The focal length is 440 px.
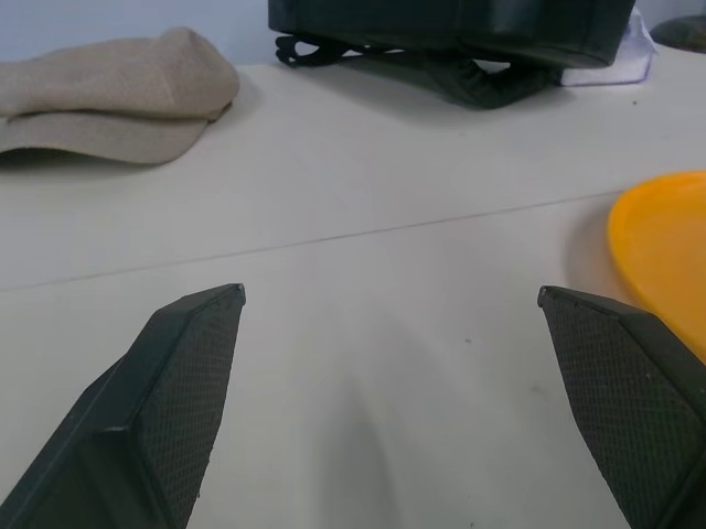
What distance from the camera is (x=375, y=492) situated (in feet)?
0.433

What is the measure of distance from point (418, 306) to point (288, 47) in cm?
42.9

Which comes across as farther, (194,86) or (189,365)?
(194,86)

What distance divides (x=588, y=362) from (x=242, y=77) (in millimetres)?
512

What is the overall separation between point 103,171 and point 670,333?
364 mm

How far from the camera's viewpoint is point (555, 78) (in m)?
0.446

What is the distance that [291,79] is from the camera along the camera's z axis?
0.488 meters

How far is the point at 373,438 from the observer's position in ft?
0.481

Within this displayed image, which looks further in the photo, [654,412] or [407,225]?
[407,225]

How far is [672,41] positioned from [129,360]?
0.732 meters

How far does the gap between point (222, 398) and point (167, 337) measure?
0.022m

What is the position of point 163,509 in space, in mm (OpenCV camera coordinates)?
(-28, 35, 62)

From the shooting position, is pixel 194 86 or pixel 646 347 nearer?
pixel 646 347

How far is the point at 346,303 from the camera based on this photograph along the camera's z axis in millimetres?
202

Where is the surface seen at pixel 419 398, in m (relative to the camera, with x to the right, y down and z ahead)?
(0.023, 0.048, 0.159)

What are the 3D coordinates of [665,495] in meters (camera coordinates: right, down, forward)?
(0.044, 0.033, 0.062)

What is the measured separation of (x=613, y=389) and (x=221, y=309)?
0.074 meters

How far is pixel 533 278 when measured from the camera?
21.4 centimetres

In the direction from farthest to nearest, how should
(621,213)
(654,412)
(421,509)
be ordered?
1. (621,213)
2. (421,509)
3. (654,412)

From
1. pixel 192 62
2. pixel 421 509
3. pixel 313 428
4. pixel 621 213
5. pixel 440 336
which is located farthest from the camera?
pixel 192 62

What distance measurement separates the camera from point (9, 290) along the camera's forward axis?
21.7cm

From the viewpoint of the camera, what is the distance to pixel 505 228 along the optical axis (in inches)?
9.84

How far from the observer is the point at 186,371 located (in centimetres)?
7.0
